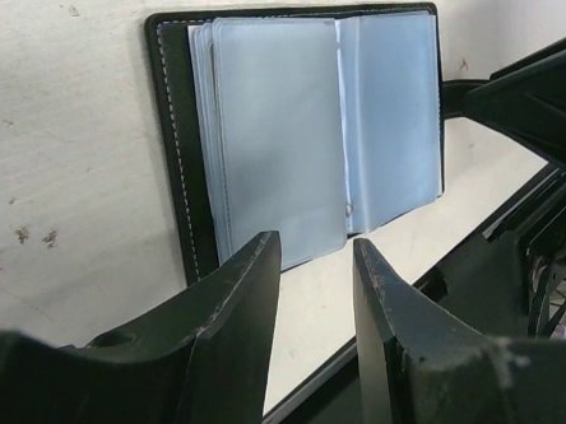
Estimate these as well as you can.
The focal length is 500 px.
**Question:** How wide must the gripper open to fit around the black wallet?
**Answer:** approximately 103 millimetres

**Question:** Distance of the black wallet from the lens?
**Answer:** approximately 196 millimetres

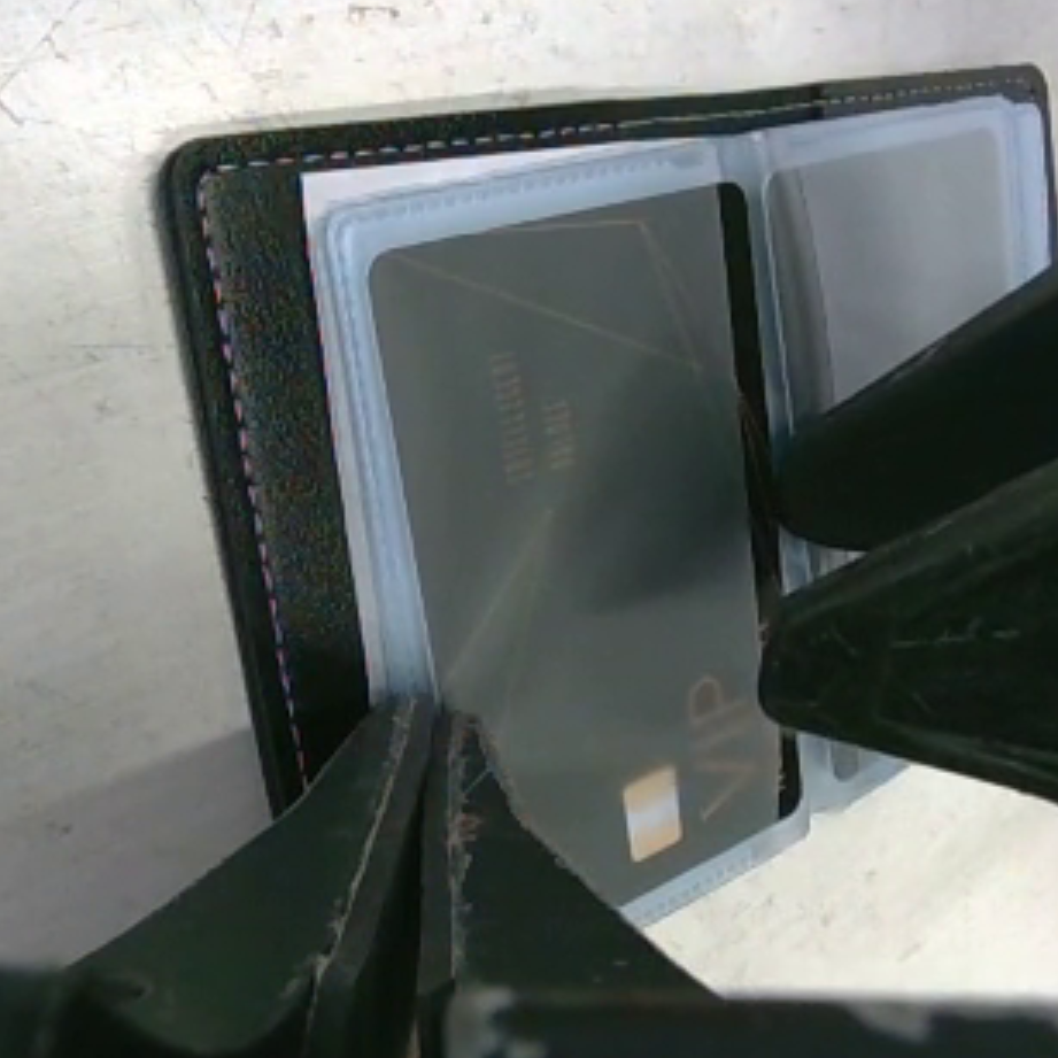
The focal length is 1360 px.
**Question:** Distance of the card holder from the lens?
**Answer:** approximately 134 millimetres

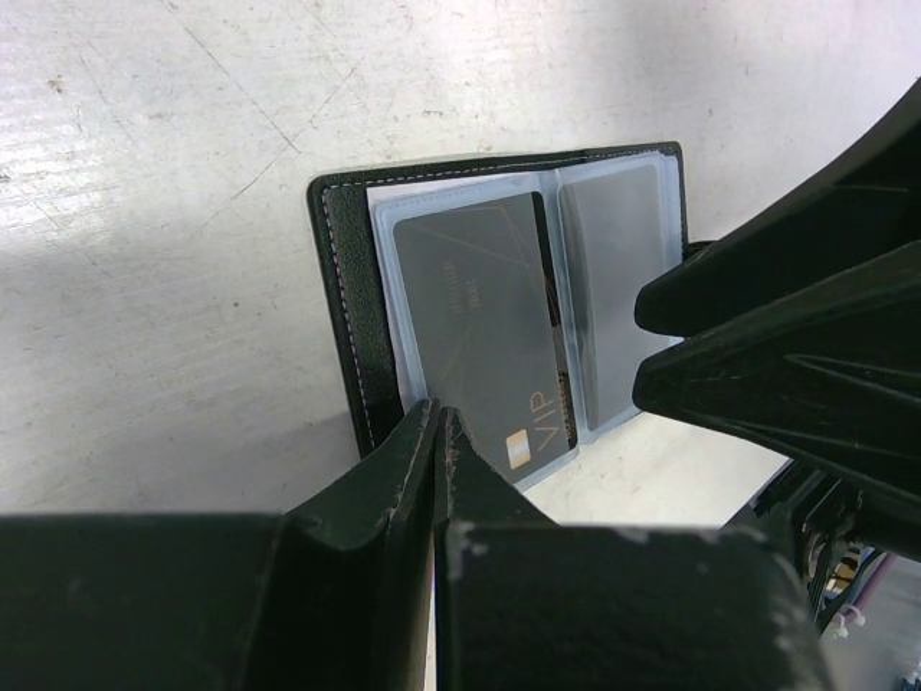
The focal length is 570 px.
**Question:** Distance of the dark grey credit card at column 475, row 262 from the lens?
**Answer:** approximately 158 millimetres

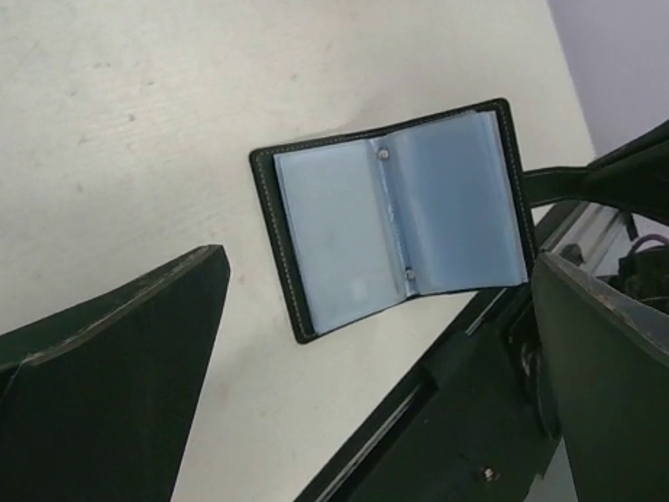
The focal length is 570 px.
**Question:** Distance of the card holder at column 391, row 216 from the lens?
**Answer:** approximately 349 millimetres

